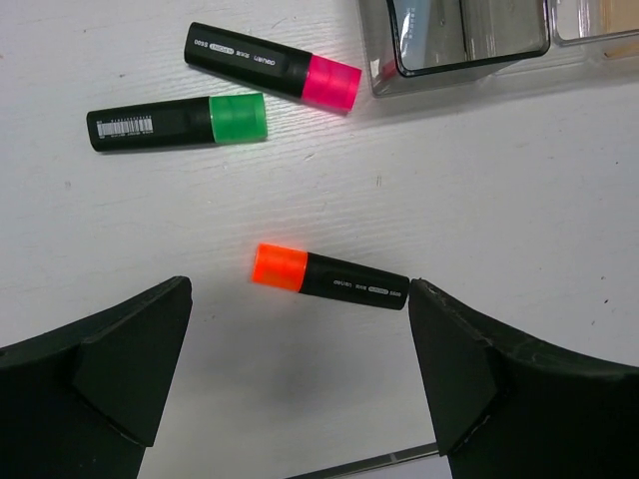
<question>From where this photo was taken, how far away is the point at (214, 427)? Give it in m. Just the number.</question>
<answer>0.277</answer>
<question>Tell me the distance from the camera to the point at (354, 34). Give it in m. Just the number.</question>
<answer>0.246</answer>
<question>Give me the depth of the point at (400, 301). Give it in m. Just the number.</question>
<answer>0.265</answer>
<question>I'd like to know which is nearer the camera: the green highlighter at (179, 122) or the point at (329, 405).</question>
<answer>green highlighter at (179, 122)</answer>
